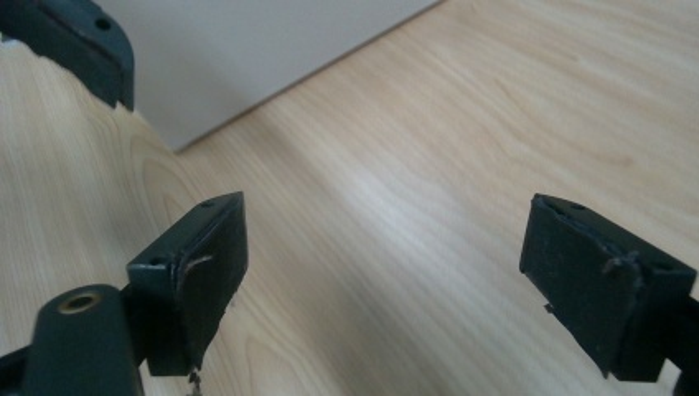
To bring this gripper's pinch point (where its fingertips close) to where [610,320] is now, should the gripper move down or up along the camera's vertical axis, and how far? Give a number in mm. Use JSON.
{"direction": "down", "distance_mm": 17}

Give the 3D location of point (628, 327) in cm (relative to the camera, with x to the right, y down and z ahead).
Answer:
(5.1, 2.4, 6.4)

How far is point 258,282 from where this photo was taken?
18.7cm

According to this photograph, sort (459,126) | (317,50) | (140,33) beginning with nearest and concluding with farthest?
(140,33) < (459,126) < (317,50)

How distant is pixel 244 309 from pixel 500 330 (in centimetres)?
12.3

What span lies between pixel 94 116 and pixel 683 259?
382 mm

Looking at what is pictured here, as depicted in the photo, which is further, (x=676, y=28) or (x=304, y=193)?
(x=676, y=28)

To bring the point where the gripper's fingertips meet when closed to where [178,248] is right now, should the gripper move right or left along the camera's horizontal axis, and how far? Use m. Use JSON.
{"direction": "left", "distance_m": 0.041}

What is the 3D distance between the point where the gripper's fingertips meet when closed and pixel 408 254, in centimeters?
8.2

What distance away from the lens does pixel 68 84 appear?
298 millimetres

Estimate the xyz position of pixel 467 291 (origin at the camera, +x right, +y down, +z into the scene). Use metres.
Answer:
(0.058, 0.046, 0.174)

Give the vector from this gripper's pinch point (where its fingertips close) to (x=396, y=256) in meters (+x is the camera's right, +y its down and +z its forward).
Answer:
(0.016, 0.024, 0.075)

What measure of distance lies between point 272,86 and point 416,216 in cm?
14.1

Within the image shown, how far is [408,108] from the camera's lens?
245 mm

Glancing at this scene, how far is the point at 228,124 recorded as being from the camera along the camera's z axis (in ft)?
0.831

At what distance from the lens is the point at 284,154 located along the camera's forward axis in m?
0.233

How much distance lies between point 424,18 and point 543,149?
0.514 ft

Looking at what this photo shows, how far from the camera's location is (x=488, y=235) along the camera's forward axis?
0.189 meters

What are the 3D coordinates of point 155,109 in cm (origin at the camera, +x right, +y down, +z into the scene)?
(-11.6, -5.3, 21.5)

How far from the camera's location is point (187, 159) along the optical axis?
0.239 metres

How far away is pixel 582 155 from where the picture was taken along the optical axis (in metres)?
0.211

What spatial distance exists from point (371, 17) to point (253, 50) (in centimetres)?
9.9

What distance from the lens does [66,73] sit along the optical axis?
1.007 feet

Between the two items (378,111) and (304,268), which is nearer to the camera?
(304,268)

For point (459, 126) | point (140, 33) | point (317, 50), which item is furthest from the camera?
point (317, 50)

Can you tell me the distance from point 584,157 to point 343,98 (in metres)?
0.157

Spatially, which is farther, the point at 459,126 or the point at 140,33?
the point at 459,126
